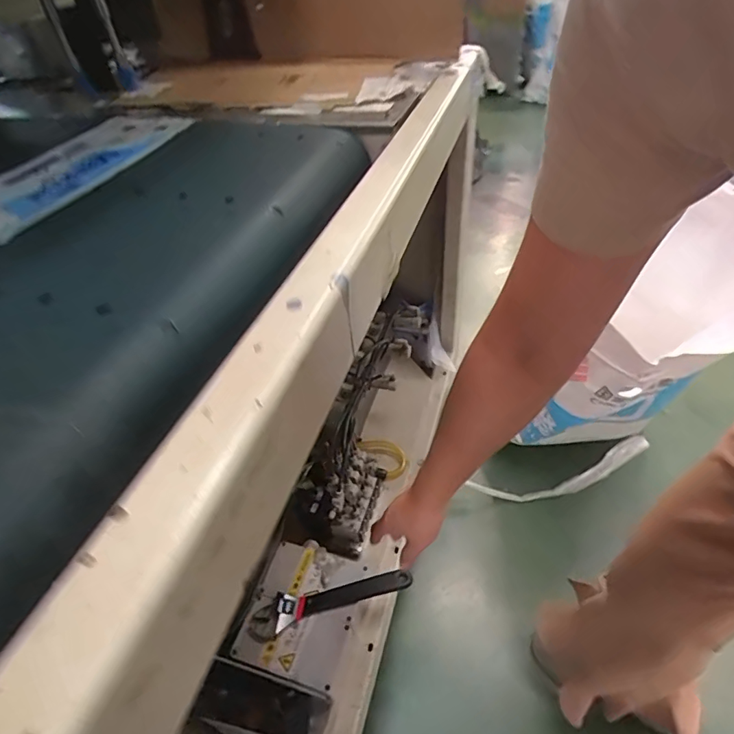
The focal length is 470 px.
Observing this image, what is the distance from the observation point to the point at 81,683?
0.503 feet

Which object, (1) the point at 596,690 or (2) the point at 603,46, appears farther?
(1) the point at 596,690

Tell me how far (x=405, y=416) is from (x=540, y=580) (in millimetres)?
572

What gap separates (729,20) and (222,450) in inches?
9.97

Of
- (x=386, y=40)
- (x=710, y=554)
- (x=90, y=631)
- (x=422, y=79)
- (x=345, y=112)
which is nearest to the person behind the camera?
(x=90, y=631)

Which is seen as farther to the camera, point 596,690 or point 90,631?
point 596,690

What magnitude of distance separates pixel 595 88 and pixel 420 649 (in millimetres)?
951

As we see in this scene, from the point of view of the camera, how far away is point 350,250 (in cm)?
35.0

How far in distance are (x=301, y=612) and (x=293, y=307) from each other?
575 mm

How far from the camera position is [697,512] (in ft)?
1.569

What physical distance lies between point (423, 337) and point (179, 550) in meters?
1.029

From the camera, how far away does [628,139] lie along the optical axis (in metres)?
0.221

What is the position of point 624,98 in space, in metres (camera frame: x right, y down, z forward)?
(0.107, -0.111, 0.195)

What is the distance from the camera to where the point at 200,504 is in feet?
0.660

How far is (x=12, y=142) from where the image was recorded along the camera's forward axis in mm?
775

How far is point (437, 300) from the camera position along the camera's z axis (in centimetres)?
109.5

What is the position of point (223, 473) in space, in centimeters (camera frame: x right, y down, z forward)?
(-6.5, 4.8, 21.4)

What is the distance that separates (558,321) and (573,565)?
43.85 inches

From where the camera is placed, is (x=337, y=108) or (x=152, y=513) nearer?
(x=152, y=513)

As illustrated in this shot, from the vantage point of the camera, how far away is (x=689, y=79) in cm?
17.3

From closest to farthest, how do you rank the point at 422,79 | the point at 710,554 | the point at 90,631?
the point at 90,631, the point at 710,554, the point at 422,79

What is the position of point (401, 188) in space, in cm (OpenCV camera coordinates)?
(3.2, -16.4, 43.6)

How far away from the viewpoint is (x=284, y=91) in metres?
0.689
